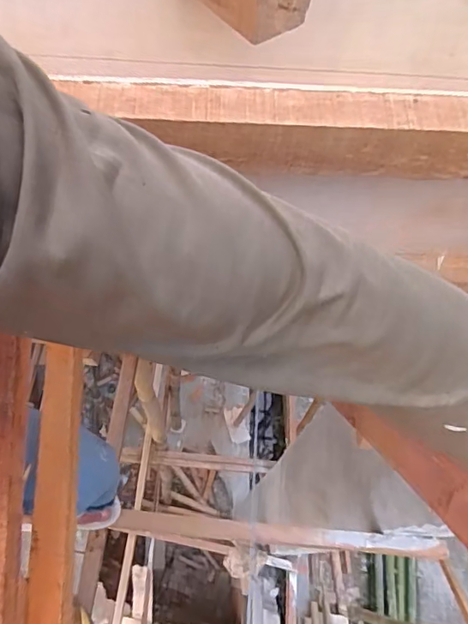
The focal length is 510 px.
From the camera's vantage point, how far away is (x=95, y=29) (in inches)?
21.15

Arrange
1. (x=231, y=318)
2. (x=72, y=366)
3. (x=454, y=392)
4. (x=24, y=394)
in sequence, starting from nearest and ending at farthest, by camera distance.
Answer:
(x=231, y=318)
(x=454, y=392)
(x=24, y=394)
(x=72, y=366)

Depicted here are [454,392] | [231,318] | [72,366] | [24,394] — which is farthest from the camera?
[72,366]

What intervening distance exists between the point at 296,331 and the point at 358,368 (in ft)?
0.130

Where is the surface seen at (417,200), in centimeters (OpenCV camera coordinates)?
(17.9, -11.2, 52.7)

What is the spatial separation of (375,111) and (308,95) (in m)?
0.052

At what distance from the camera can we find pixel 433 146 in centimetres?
40.7

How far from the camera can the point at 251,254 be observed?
217mm

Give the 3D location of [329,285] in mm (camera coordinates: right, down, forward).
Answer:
(40, -12, 227)

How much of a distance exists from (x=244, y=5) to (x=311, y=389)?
31.3cm

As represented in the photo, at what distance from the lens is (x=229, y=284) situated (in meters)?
0.214

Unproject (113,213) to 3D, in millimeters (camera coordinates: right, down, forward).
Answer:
(-47, -37, 188)

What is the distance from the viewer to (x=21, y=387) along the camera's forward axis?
1.181 ft

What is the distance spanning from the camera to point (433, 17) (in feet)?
1.765

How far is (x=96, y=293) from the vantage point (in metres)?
0.192

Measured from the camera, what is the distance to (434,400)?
0.862 feet

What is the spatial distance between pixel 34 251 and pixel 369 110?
1.012 ft

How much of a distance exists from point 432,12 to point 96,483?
2.497 ft

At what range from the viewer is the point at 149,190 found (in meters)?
0.199

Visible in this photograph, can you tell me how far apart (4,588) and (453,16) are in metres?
0.640

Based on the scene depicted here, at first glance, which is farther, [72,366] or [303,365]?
[72,366]

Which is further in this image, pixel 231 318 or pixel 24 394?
pixel 24 394
